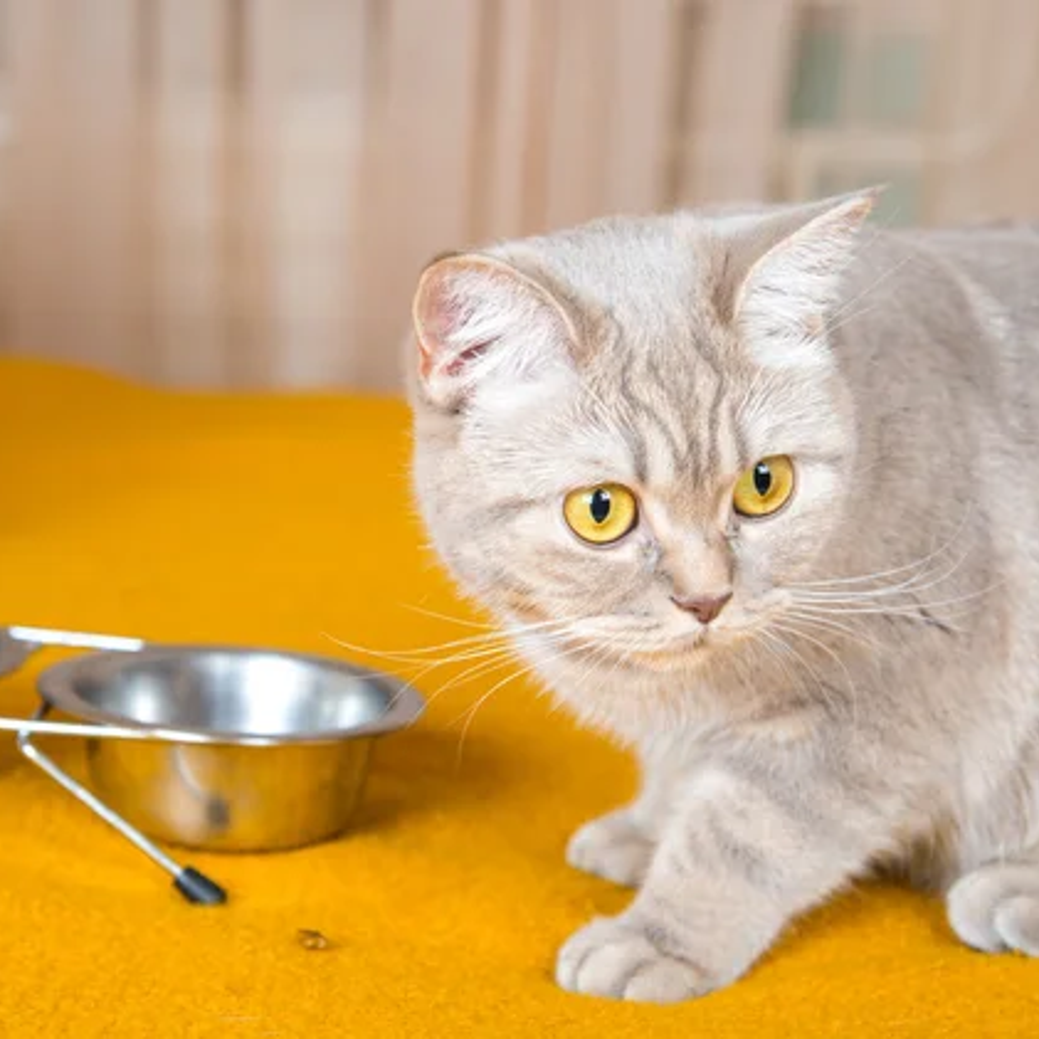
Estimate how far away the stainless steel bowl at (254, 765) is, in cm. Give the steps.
Edge pixels: (38, 695), (421, 695)
Real size ≈ 11.4 cm
Size in pixels = 421 − 38 = 383 px
Focal length ≈ 2790 px
Depth = focal length × real size / size in pixels = 2790 × 11.4 / 383 = 83.0 cm
